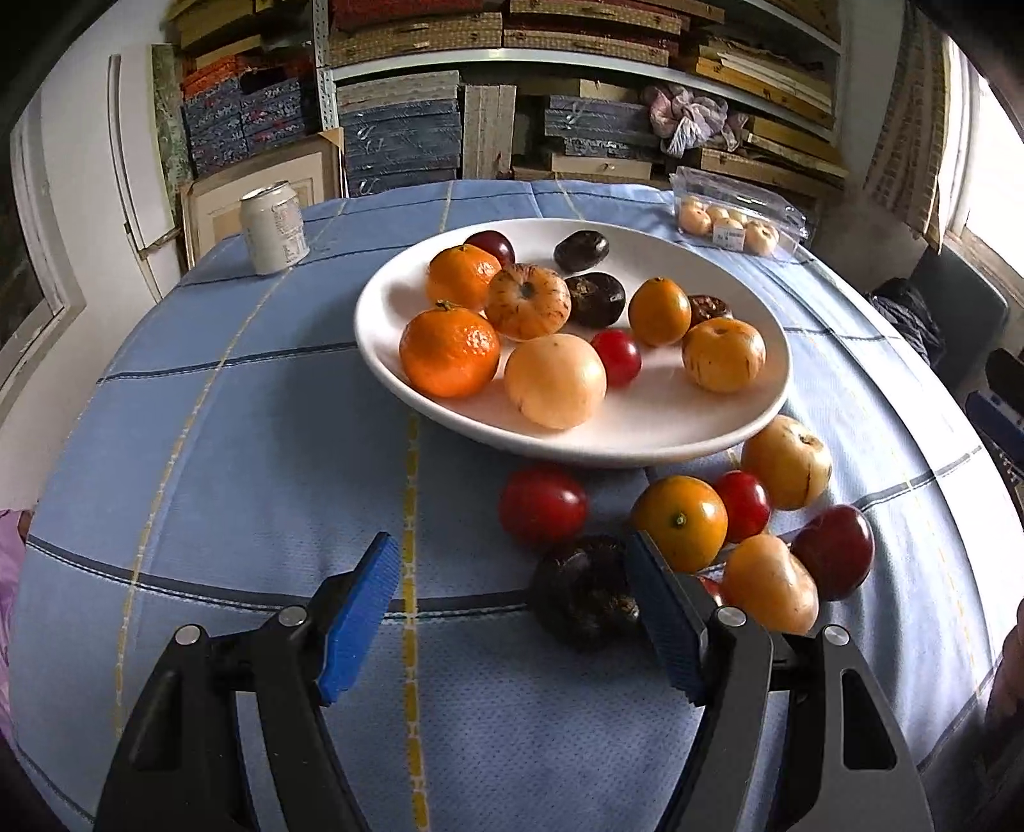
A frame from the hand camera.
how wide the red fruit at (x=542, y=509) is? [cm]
Approx. 3.1 centimetres
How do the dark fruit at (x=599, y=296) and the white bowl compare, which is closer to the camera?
The white bowl
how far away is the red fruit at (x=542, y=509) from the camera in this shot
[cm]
Approx. 13.4 centimetres
